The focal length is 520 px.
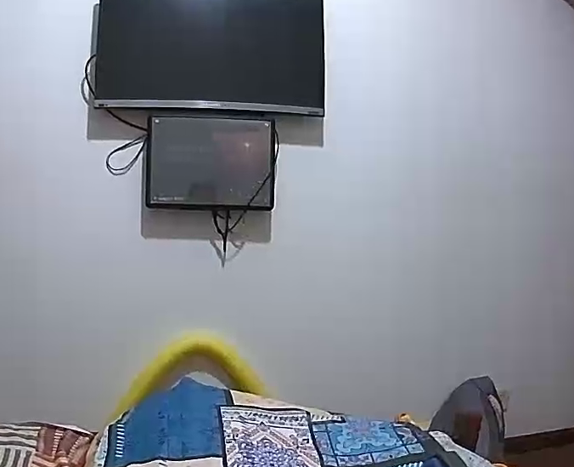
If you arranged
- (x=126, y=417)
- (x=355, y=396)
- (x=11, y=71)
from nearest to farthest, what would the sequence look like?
(x=126, y=417) < (x=11, y=71) < (x=355, y=396)

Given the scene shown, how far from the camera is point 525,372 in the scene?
2035mm

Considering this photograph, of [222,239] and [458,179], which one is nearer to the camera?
[222,239]

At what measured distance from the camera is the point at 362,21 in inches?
69.72

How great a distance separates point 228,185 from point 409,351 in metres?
0.90

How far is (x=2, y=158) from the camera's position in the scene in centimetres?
150.6

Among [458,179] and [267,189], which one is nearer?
[267,189]

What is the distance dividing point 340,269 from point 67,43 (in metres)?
1.19

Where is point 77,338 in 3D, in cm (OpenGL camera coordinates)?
(-68.3, -33.7, -158.5)

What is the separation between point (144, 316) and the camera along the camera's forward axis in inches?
64.55

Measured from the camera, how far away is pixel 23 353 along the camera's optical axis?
154.0 centimetres

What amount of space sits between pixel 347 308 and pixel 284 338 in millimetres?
246

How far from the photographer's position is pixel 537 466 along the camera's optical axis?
75.13 inches

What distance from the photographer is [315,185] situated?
69.10 inches

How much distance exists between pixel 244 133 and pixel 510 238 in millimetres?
1128

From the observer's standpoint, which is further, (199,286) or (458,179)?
(458,179)

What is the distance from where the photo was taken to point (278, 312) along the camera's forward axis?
5.732 feet

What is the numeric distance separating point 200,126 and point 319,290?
673mm

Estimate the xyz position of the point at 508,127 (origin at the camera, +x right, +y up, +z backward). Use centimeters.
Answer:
(89.3, 44.3, -194.2)

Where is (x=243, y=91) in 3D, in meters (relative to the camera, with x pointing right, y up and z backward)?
(-0.127, 0.450, -1.608)

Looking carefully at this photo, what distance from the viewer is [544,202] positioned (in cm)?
200.4

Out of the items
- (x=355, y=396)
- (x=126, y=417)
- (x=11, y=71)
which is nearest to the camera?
(x=126, y=417)

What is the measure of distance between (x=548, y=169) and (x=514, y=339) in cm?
71.7
